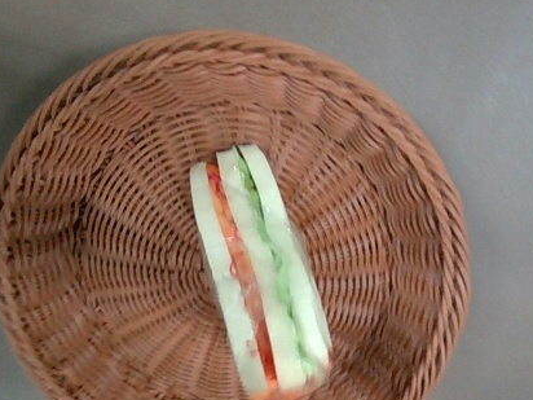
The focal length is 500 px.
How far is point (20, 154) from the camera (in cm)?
28.4
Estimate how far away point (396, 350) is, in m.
0.333
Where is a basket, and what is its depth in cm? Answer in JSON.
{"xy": [91, 276], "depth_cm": 35.4}
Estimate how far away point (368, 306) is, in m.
0.346
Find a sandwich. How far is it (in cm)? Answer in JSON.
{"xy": [260, 276], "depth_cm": 25.8}
